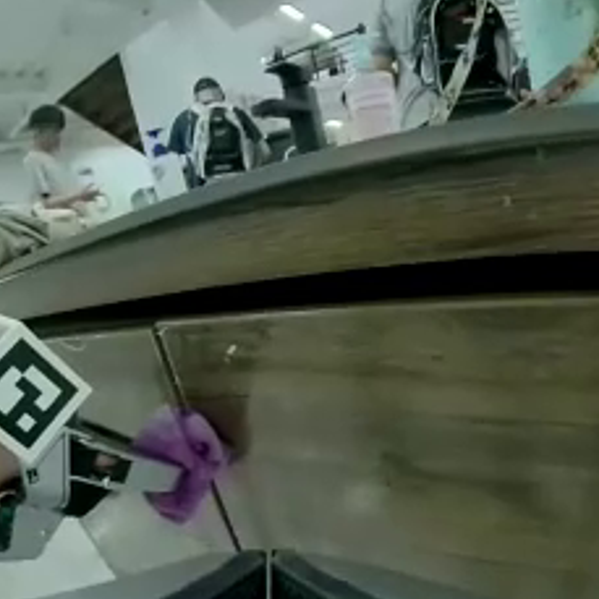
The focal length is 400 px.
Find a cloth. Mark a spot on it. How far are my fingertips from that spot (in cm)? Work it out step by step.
Where the fingertips would meet: pixel (243, 547), depth ≈ 10.7 cm
Cloth: pixel (189, 459), depth ≈ 32.5 cm
Forward = object depth − fingertip depth = 32.5 − 10.7 = 21.8 cm
Right of the fingertips ≈ -5.9 cm
Down from the fingertips ≈ 3.0 cm
Total distance = √(forward² + right² + down²) = √(21.8² + (-5.9)² + 3.0²) = 22.8 cm
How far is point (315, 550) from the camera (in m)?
0.356
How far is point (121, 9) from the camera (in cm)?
257.1
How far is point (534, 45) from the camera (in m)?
0.197
